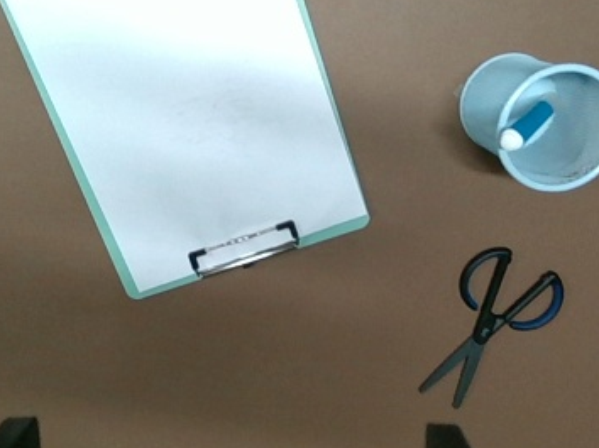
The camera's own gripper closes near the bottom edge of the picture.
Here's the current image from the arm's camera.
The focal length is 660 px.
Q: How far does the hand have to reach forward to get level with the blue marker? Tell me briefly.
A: Approximately 30.0 centimetres.
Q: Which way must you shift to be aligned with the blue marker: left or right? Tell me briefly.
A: Pretty sure it's right.
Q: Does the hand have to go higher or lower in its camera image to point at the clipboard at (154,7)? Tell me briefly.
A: Direction: up.
